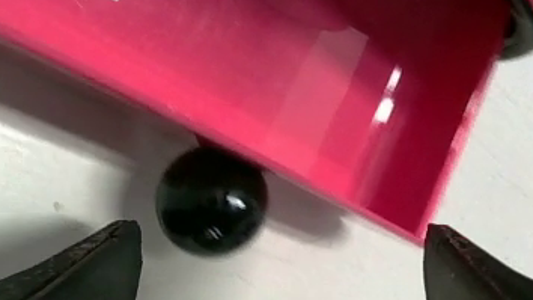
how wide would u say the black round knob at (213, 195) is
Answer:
I'd estimate 2.9 centimetres.
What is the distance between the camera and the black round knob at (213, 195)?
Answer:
About 15.1 centimetres from the camera.
